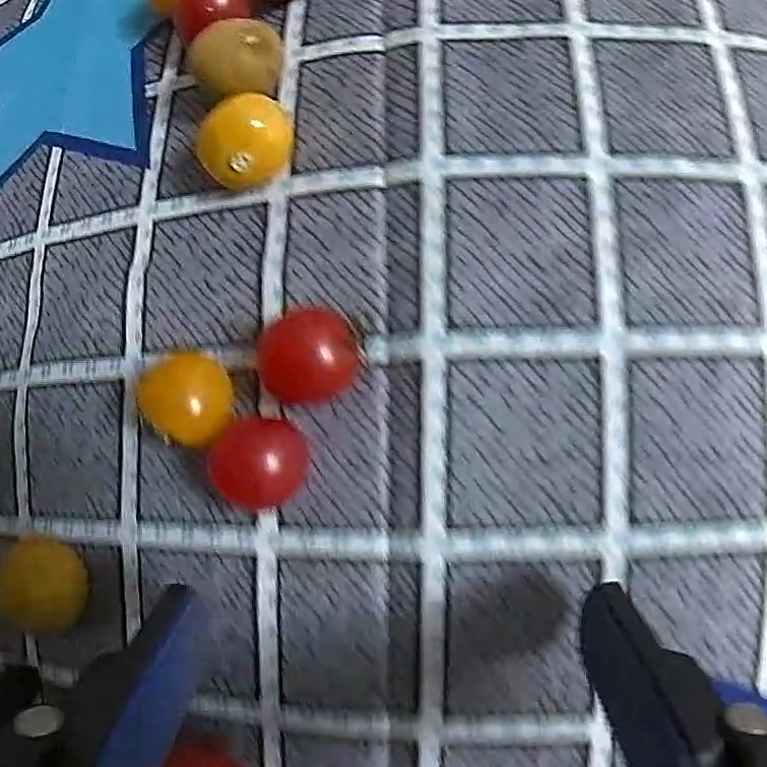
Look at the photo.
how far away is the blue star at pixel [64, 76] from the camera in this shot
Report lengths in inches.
It's roughly 6.6 in from the lens.
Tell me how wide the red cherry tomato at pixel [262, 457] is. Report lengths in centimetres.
I'd say 2.0 cm.
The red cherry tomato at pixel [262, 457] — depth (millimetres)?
Roughly 128 mm.
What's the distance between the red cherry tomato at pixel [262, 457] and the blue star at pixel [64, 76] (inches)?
Best guess: 6.3 in.
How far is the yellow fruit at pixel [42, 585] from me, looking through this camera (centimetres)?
The depth is 13.5 cm.
